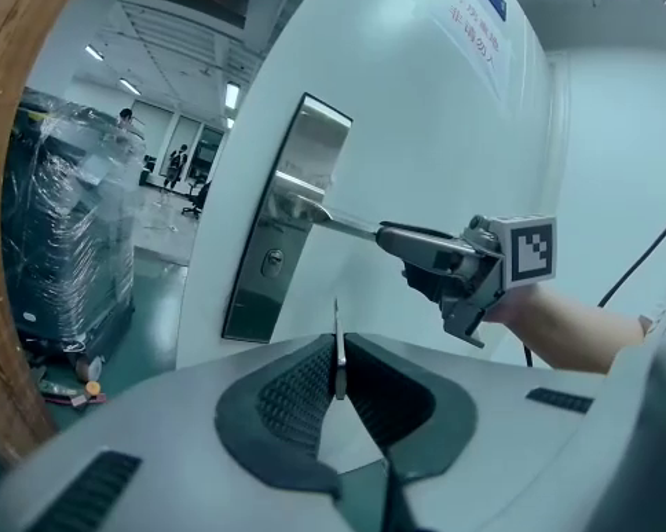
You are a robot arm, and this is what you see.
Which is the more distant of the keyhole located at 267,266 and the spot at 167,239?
The spot at 167,239
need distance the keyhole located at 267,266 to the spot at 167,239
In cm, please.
298.2 cm
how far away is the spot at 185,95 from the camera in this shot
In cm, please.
258.1 cm
